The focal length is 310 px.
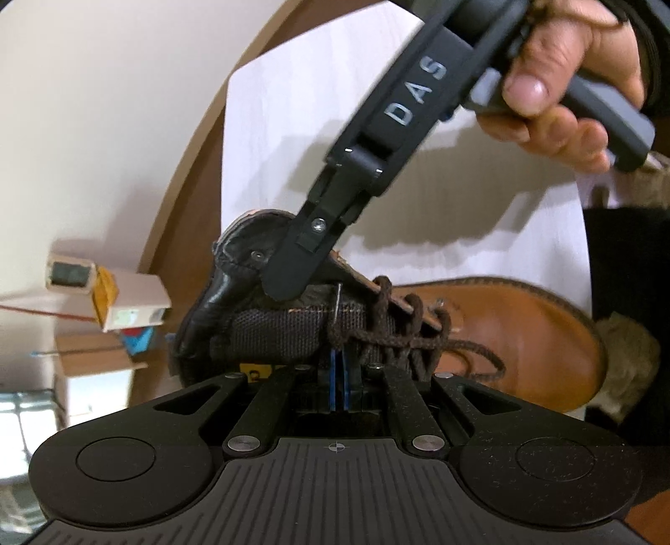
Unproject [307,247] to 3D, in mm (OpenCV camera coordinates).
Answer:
(-11, -12, 125)

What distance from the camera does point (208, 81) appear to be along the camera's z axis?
125.3 centimetres

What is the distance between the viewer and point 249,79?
381 mm

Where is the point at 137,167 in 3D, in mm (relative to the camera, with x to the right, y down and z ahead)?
(-964, -532, 1260)

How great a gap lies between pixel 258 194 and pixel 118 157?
4.251ft

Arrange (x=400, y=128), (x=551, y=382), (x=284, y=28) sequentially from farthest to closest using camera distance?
(x=284, y=28) > (x=551, y=382) > (x=400, y=128)

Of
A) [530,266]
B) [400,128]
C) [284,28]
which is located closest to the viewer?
[400,128]

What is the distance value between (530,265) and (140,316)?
1.668 meters

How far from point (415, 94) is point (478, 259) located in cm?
20.2

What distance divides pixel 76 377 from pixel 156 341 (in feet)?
1.855

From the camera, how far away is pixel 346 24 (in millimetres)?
303

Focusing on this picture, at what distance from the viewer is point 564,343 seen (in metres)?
0.169

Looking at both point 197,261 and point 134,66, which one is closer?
point 134,66

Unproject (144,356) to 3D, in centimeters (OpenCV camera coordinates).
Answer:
(-119.4, 50.6, 168.7)

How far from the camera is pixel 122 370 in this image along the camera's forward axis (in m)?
1.474

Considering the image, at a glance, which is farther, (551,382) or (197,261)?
(197,261)

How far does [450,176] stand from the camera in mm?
258

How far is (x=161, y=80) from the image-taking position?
3.504ft

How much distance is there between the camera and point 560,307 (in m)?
0.181

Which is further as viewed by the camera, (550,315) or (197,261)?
(197,261)

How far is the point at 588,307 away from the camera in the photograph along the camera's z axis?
0.632 ft

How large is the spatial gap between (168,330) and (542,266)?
68.82 inches

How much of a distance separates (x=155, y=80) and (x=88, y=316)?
4.321 ft
